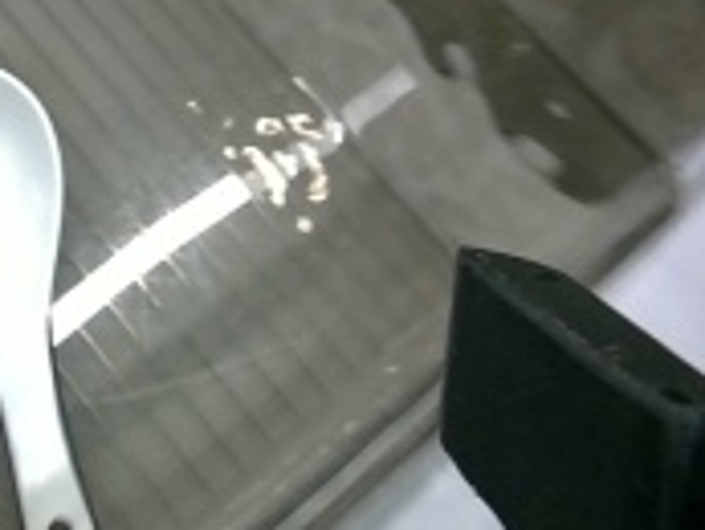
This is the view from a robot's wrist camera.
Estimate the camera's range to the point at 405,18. It's 29.4 centimeters away.
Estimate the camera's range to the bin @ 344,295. It's 25.0 centimeters away.
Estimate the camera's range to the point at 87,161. It's 23.6 centimeters away.
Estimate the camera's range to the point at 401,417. It's 24.4 centimeters away.
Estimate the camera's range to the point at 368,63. It's 28.2 centimeters away.
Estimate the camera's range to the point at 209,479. It's 21.8 centimeters away.
